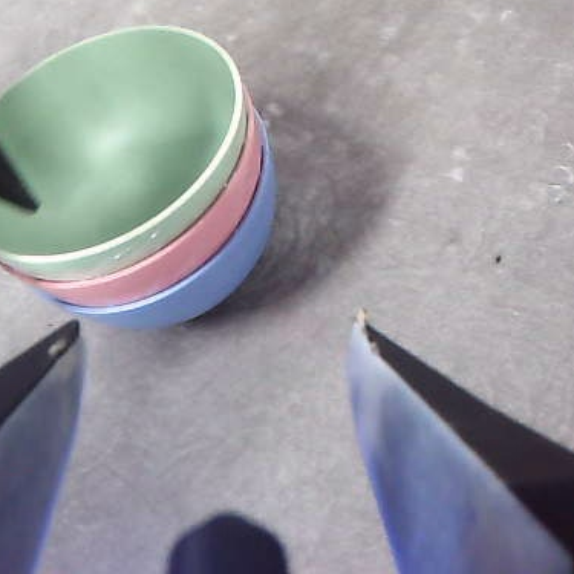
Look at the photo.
hand lined up w/ the green bowl at (123, 140) to within 30 millimeters?
Answer: No.
Determine the axial distance between the fingertips and the red bowl at (215, 221). In mm, please.
Answer: 156 millimeters.
Along the gripper's pointing direction, would the green bowl at (123, 140) lie beyond a 600 millimeters advance?
Answer: No.
